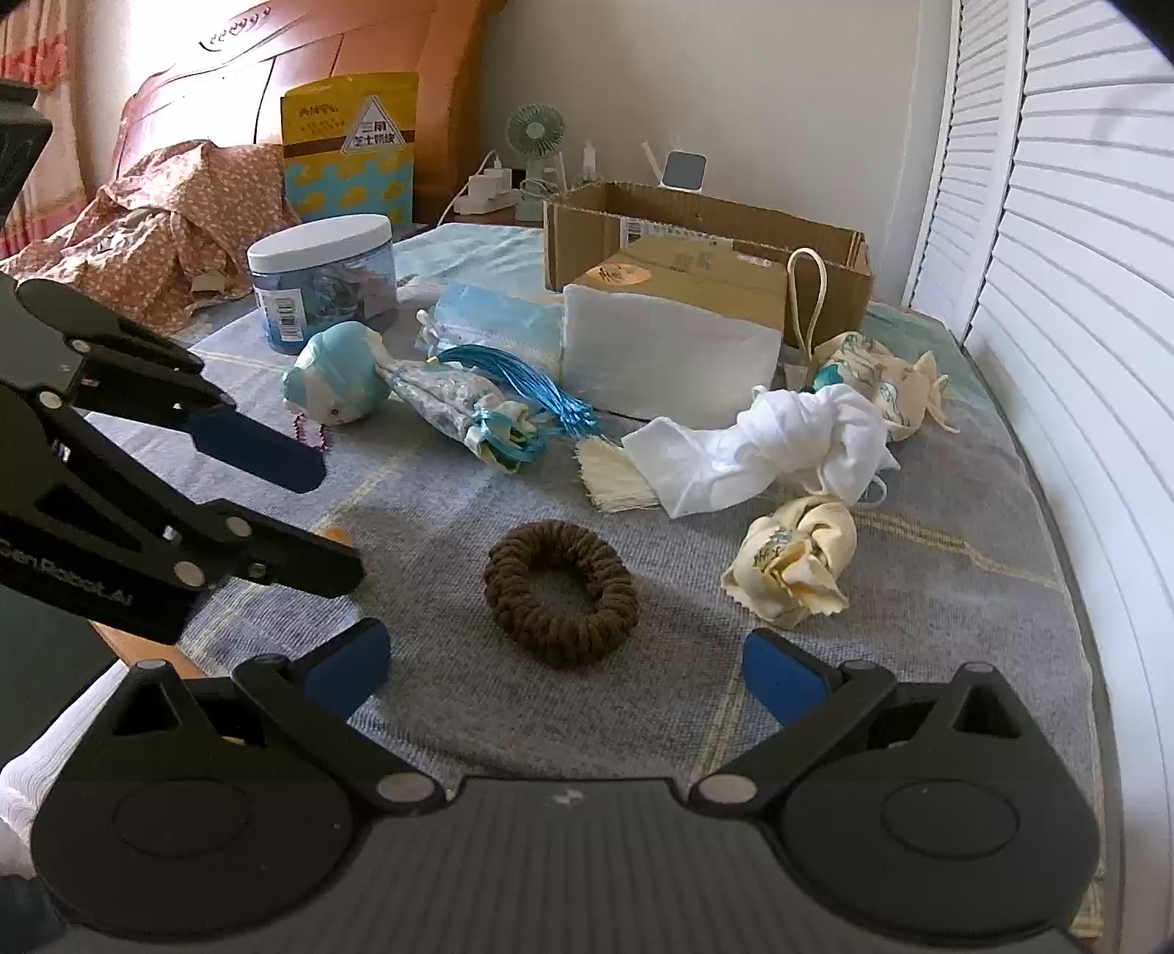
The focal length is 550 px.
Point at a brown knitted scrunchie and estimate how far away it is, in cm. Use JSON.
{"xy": [564, 641], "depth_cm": 14.4}
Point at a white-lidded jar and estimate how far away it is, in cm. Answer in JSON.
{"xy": [323, 273], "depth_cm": 28.4}
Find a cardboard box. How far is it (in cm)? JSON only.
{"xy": [596, 220], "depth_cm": 33.0}
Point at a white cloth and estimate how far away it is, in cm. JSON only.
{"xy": [825, 439], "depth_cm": 16.5}
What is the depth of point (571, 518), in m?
0.20
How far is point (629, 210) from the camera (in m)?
0.43
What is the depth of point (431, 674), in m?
0.15
